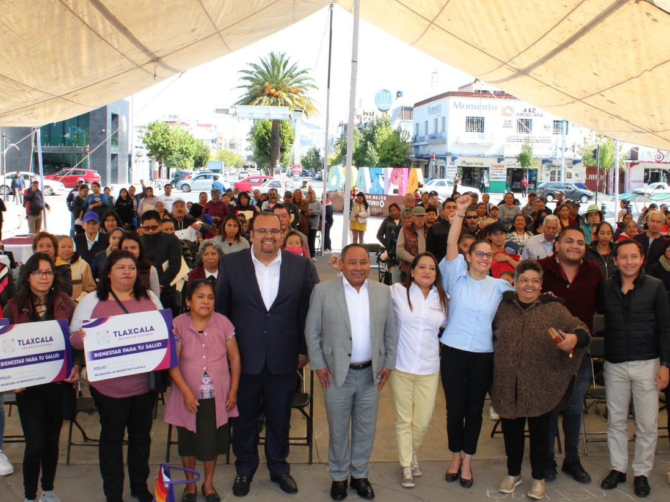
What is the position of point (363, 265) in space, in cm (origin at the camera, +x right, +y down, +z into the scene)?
(18, 9, 421)

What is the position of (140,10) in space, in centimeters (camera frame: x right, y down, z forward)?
(-207, -256, 733)

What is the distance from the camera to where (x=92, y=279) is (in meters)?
6.31

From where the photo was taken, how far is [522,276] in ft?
14.1

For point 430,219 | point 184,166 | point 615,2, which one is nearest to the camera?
point 615,2

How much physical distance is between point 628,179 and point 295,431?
117ft

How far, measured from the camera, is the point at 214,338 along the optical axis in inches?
162

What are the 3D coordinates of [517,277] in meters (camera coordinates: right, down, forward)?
(1.18, 0.17, 4.36)

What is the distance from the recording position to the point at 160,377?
408cm

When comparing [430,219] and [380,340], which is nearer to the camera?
[380,340]

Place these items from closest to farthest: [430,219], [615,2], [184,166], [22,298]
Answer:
[22,298], [615,2], [430,219], [184,166]

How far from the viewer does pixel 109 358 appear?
385 cm

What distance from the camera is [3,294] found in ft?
17.6

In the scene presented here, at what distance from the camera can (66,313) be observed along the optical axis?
13.7 ft

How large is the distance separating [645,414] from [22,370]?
3857mm

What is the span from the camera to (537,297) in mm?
4348

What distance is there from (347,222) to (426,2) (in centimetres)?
347

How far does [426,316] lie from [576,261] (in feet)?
3.85

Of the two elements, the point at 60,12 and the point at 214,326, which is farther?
the point at 60,12

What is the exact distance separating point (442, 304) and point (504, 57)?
5298mm

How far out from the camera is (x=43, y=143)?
5684 centimetres

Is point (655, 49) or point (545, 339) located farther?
point (655, 49)

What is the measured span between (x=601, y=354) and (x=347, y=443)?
2.25 metres
